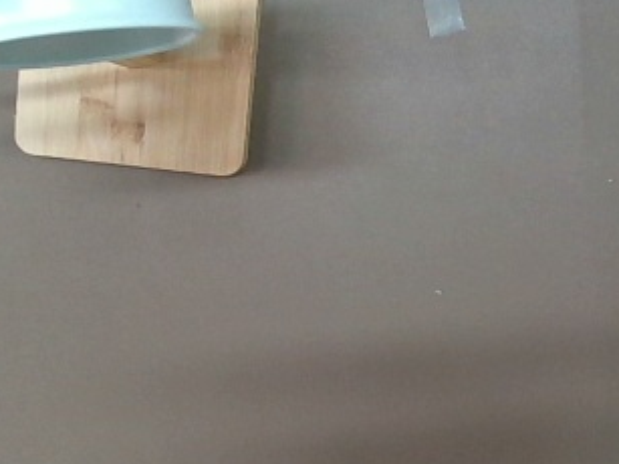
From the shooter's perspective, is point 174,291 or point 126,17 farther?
point 174,291

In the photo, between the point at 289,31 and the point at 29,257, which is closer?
the point at 289,31

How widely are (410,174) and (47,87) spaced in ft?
0.846

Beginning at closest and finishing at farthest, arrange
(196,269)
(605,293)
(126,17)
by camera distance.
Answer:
(126,17), (605,293), (196,269)

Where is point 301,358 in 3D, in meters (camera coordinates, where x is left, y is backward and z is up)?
(0.004, -0.562, -0.090)

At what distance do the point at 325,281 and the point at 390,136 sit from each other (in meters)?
0.111

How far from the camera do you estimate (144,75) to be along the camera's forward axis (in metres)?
0.558

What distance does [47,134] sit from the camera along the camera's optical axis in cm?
57.2

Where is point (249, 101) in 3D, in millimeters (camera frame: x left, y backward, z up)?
(40, -548, 89)

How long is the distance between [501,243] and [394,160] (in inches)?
3.71

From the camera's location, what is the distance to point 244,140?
0.551m

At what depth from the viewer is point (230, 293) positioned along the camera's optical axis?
56.7 cm

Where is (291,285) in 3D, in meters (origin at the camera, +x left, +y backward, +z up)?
(0.011, -0.560, -0.038)

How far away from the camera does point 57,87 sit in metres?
0.568

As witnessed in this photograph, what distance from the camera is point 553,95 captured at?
1.713ft

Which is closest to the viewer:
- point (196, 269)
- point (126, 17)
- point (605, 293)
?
point (126, 17)

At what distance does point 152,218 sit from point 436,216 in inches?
7.91

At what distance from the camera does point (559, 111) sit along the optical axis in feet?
1.713

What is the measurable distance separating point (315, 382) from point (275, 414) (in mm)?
38

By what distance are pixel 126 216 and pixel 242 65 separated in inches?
5.35

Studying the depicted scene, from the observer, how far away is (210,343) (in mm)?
572

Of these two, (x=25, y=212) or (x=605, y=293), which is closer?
(x=605, y=293)

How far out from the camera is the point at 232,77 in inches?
21.58
